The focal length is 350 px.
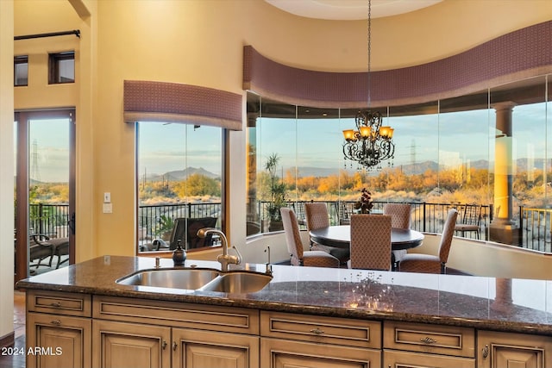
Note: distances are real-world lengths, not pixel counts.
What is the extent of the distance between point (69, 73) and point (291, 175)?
398cm

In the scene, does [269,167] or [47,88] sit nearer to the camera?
[47,88]

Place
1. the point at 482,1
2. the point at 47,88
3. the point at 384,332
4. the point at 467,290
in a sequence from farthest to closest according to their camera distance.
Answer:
the point at 482,1, the point at 47,88, the point at 467,290, the point at 384,332

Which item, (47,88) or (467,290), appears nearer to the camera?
(467,290)

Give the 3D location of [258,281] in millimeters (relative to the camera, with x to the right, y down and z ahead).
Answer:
(-112, 617, 2232)

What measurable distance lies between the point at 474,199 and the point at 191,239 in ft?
15.0

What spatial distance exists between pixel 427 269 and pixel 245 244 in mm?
2633

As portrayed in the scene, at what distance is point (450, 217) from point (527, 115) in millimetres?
1943

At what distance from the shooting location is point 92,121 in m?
4.31

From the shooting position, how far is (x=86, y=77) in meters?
4.27

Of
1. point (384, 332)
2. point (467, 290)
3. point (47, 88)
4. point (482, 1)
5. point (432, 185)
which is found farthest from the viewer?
point (432, 185)

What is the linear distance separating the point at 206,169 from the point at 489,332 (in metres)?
4.07

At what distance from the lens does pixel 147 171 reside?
4.54m

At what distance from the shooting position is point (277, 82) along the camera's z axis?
6188 millimetres

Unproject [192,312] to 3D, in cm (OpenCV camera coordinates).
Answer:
(-43, 66, 181)

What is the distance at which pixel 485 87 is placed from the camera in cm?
537

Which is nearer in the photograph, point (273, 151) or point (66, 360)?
point (66, 360)

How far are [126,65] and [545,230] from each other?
577 centimetres

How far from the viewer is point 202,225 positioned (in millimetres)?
4949

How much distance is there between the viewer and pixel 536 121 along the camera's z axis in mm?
4801

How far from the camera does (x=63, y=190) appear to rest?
459 cm

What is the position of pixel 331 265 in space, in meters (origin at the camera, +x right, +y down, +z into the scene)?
(0.73, 1.07, 4.65)

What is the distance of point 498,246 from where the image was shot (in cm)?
521
